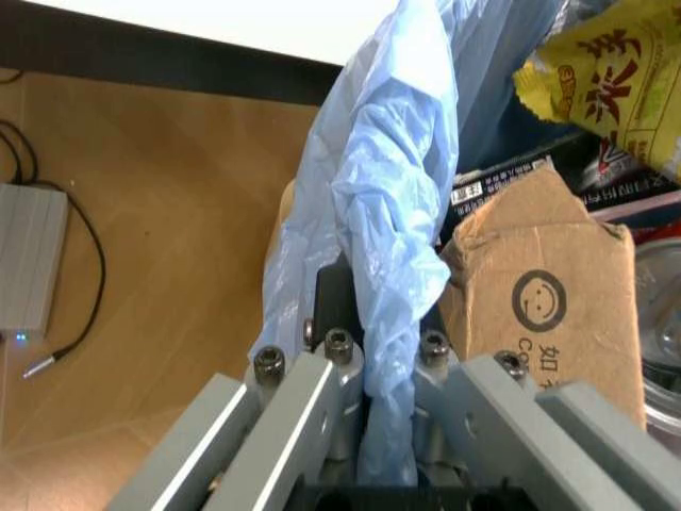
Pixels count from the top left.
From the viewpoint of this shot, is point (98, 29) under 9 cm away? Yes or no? No
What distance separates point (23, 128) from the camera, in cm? 84.7 cm
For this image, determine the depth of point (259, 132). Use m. 1.171 m
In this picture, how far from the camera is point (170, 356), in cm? 82.9 cm
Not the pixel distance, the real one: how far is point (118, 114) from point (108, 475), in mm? 705 mm
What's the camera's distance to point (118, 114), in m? 0.967 m
